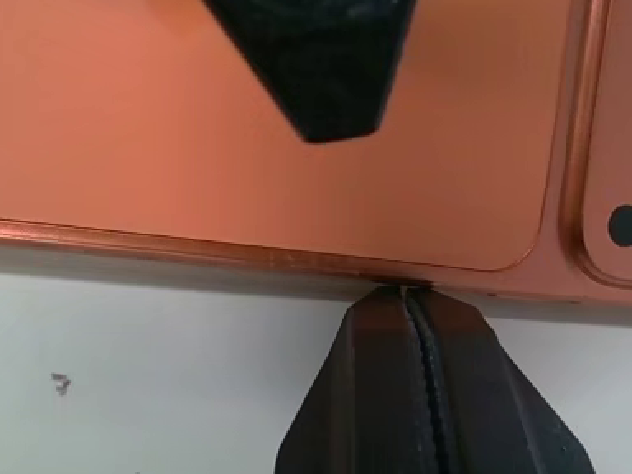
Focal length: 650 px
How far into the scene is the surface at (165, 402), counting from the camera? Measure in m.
0.092 m
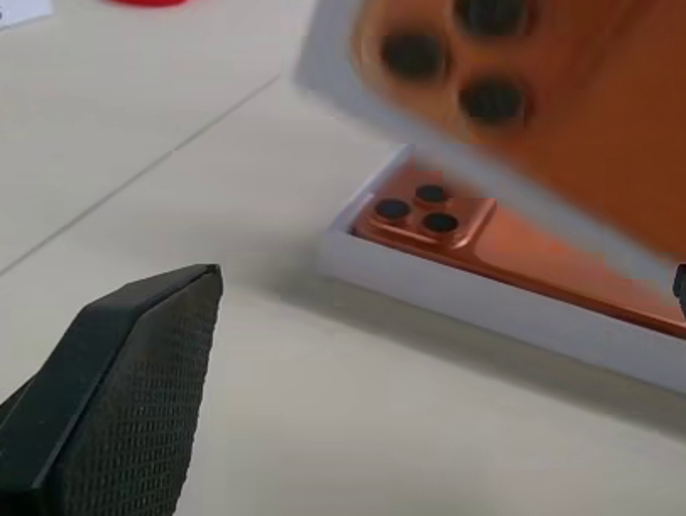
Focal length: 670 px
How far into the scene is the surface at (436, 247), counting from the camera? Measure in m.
0.238 m
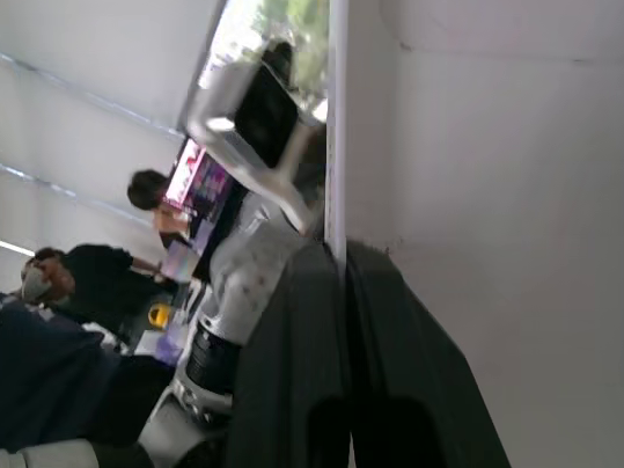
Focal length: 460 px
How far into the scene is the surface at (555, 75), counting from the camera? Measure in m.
0.130 m
